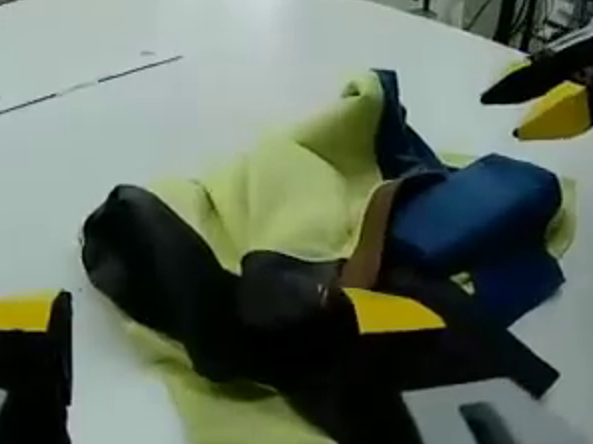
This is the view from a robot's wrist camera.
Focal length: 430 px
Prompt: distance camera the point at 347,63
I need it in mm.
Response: I'd say 495 millimetres.

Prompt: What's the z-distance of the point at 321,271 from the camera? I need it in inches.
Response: Approximately 8.0 inches.

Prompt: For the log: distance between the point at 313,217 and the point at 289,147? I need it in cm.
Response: They're about 5.6 centimetres apart.

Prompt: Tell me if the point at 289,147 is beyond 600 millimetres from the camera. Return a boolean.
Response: False

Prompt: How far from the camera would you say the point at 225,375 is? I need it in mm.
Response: About 182 millimetres from the camera.

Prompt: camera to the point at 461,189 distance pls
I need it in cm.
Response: I'd say 25.2 centimetres.

